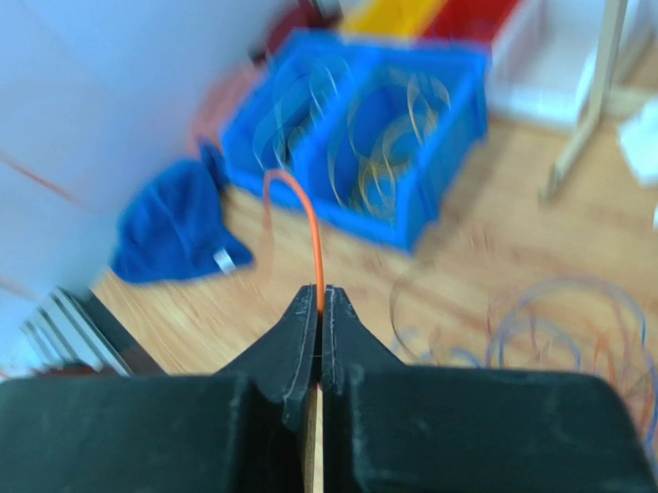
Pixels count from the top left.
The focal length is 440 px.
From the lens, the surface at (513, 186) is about 21.3 inches away.
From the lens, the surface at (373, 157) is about 24.6 inches away.
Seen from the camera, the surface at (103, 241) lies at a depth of 30.8 inches.
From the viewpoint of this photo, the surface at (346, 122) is 22.4 inches away.
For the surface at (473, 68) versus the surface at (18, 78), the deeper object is the surface at (18, 78).
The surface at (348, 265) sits 22.6 inches from the camera.
